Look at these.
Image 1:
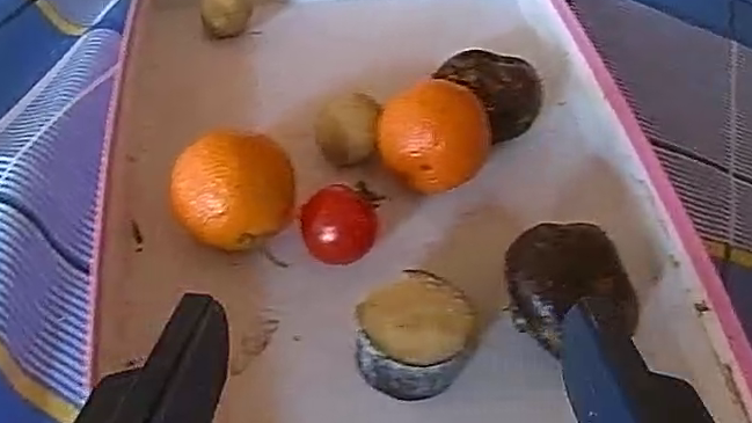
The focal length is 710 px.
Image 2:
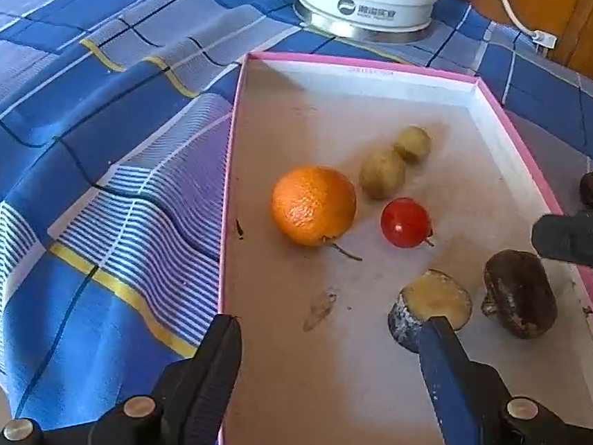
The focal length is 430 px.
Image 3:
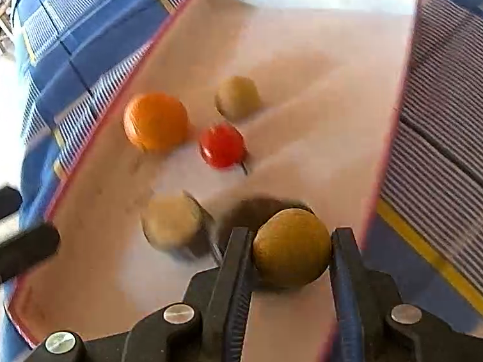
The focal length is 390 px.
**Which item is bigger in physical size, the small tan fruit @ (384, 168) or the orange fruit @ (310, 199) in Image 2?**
the orange fruit

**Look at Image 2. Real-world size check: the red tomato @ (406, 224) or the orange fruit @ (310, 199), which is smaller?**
the red tomato

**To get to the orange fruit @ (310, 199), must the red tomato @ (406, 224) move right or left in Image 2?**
left

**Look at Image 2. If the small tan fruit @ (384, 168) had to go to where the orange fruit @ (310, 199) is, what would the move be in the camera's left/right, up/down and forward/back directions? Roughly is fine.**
39 mm to the left; 19 mm down; 43 mm back

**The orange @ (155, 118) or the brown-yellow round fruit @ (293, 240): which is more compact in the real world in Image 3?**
the brown-yellow round fruit

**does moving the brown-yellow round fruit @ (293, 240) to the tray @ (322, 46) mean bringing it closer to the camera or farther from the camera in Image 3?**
farther

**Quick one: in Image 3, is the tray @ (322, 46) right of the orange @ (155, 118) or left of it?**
right

